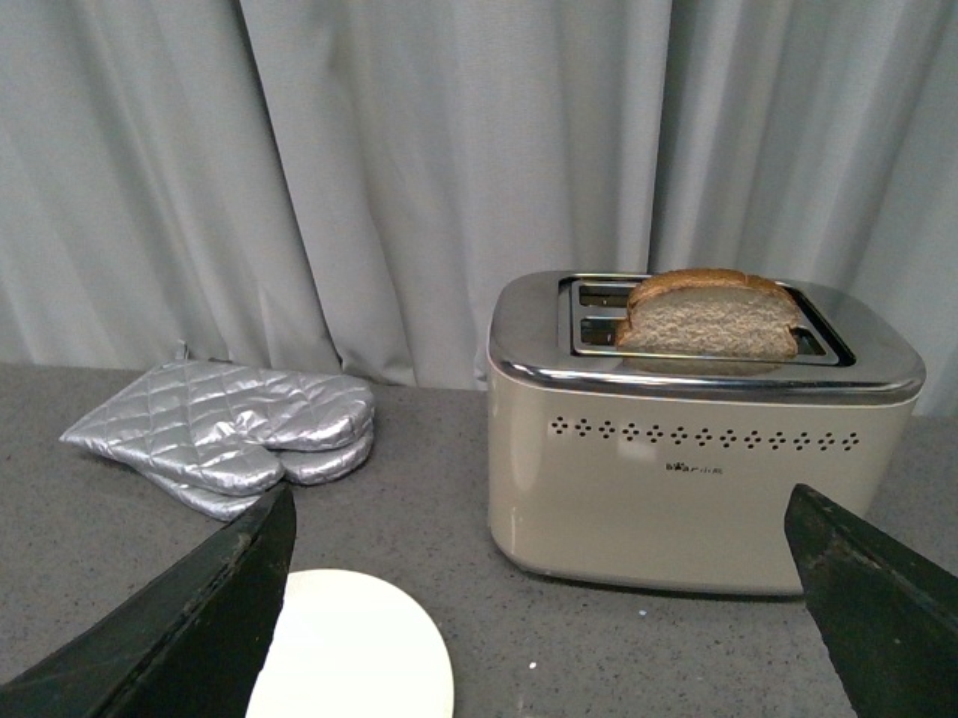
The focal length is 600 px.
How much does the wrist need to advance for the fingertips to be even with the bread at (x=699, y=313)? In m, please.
0.228m

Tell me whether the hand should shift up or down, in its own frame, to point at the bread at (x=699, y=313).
down

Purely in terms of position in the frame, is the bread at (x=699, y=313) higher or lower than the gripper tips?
higher

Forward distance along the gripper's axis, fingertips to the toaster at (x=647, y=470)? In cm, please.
19.4cm

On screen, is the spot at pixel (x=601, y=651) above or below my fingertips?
below

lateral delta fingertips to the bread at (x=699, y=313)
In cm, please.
right 11.4cm

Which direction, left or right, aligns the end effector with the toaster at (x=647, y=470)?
right

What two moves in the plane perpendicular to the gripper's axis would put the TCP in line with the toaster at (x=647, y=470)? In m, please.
right 0.089m, down 0.157m

